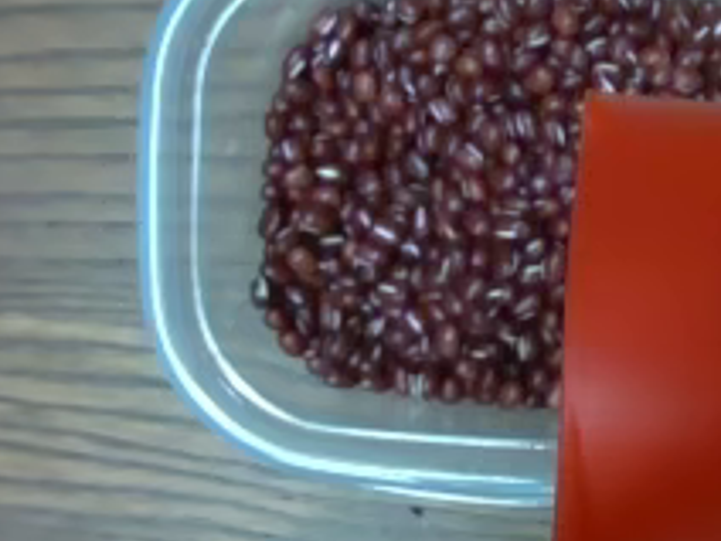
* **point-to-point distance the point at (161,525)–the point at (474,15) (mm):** 162
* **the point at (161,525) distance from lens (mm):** 313
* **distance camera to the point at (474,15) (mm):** 244
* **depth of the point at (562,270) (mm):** 237
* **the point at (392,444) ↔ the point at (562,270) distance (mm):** 52
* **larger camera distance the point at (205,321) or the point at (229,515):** point at (229,515)
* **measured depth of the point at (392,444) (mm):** 229
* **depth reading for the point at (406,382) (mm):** 253
